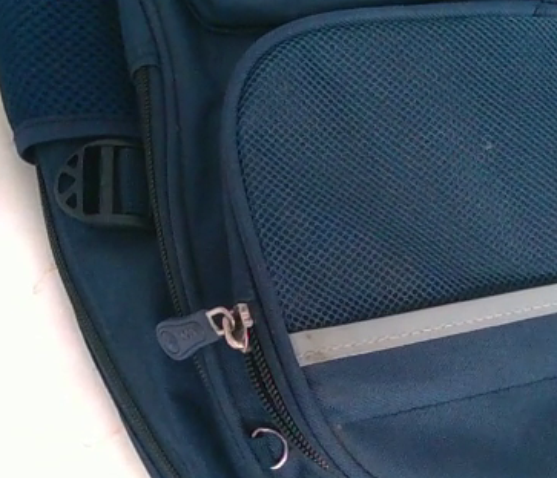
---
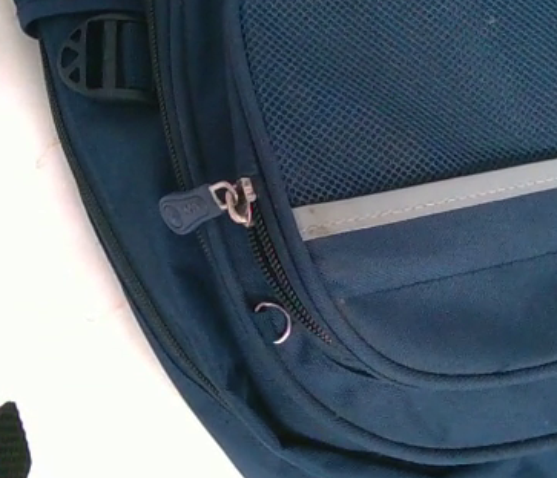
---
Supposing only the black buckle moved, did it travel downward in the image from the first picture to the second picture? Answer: no
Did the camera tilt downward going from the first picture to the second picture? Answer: yes
